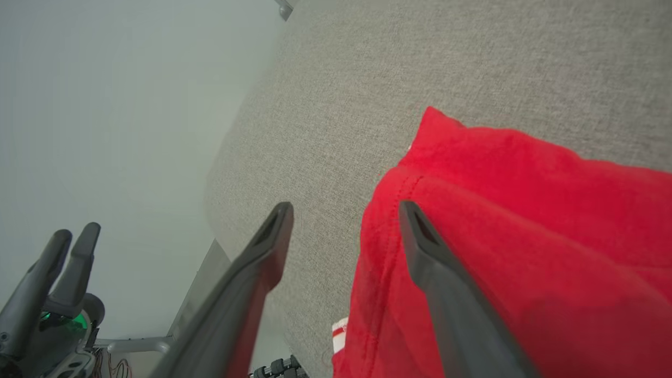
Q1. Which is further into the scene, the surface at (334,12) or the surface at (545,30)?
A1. The surface at (334,12), I'd say.

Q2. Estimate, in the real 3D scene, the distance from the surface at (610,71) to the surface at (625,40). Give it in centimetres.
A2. My estimate is 1.3 cm.

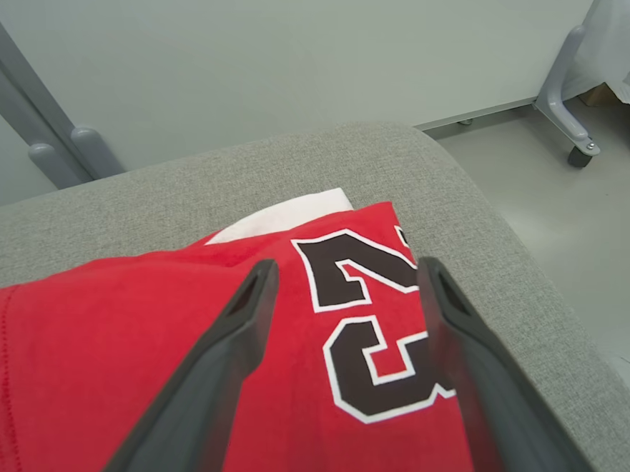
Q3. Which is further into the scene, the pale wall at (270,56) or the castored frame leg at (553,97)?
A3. The castored frame leg, I'd say.

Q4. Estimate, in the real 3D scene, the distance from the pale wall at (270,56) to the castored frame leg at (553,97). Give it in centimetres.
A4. My estimate is 62.7 cm.

